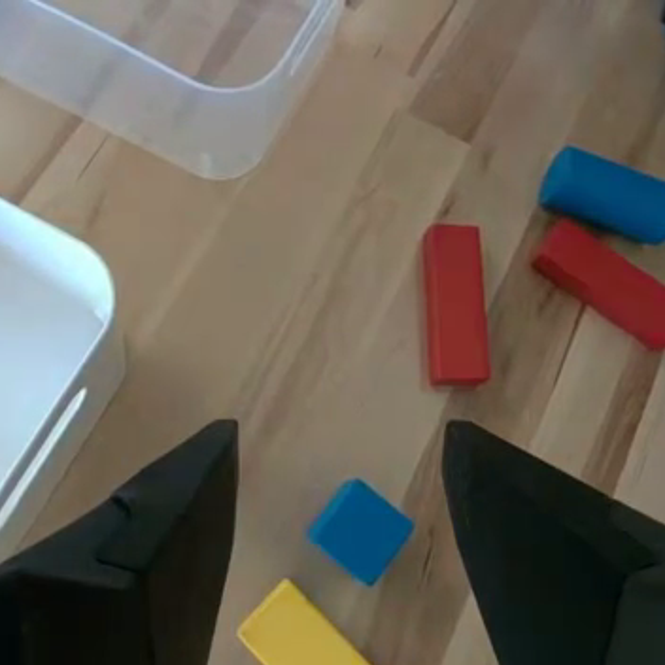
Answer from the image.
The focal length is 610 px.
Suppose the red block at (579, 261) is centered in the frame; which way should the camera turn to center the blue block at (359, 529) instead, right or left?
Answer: left
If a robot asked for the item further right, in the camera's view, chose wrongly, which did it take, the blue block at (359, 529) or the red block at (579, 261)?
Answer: the blue block
